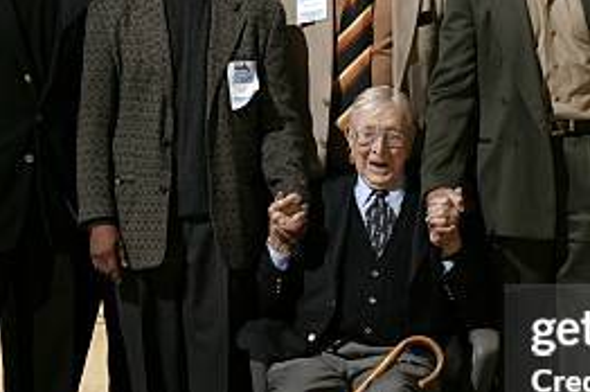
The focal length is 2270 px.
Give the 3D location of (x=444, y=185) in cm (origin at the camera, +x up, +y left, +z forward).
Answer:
(2, -36, 547)

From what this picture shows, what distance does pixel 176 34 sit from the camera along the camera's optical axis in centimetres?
564

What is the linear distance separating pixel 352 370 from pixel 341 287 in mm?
213

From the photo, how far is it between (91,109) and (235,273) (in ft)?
1.78

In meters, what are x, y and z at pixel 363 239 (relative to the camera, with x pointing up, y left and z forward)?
(-0.11, -0.17, 5.54)

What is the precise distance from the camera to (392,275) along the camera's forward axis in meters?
5.51

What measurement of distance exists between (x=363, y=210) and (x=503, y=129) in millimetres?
395

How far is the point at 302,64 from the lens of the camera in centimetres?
576

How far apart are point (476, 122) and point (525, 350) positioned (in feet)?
1.88

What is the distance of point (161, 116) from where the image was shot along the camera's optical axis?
5.61 meters

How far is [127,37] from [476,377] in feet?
3.96

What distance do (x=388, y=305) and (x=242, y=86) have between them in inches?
25.6

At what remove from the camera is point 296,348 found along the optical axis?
18.2ft

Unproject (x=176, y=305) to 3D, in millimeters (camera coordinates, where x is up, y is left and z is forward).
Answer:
(-272, 295, 5667)

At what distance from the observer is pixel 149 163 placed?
5.60m

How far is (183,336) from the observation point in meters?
5.68

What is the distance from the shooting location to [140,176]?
5600mm

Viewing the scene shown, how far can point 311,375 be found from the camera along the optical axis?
543 centimetres
